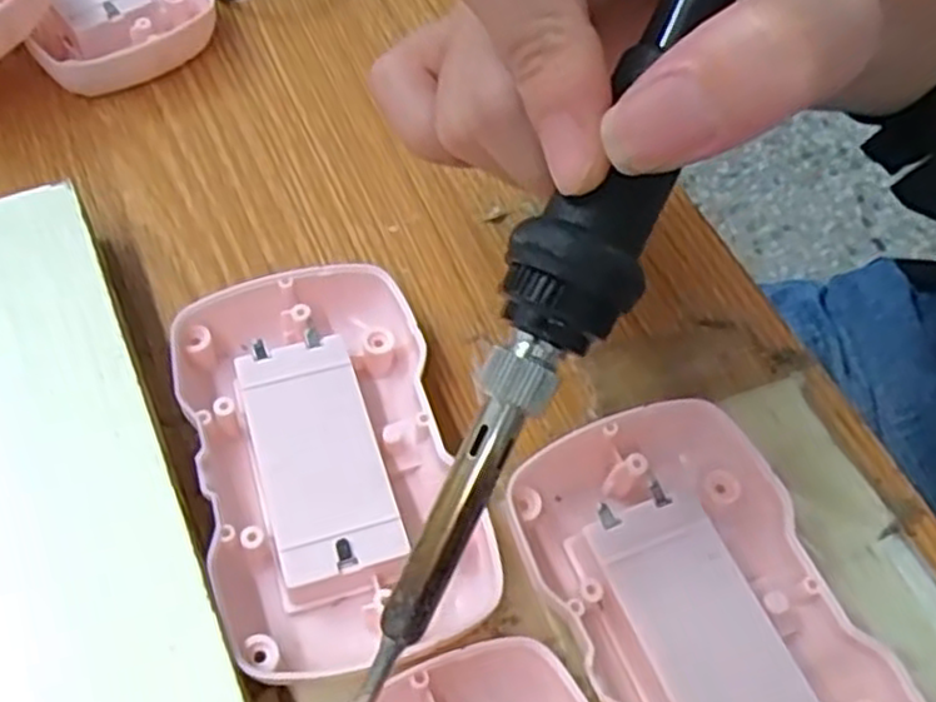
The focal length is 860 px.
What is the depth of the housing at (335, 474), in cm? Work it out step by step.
Edge pixels: (266, 276), (366, 669)
Real span ~ 8.7 cm
Span in the image = sqrt((366 - 266)**2 + (669 - 276)**2) = 406 px
Depth = focal length * real span / span in the image = 860 * 8.7 / 406 = 18.4 cm
